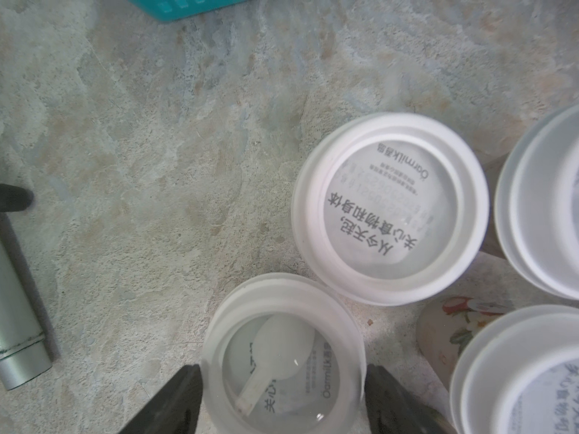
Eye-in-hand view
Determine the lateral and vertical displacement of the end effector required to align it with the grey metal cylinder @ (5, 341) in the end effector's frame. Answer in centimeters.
left by 18.4 and down by 4.7
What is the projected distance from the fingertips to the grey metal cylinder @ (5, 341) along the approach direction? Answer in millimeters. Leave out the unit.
53
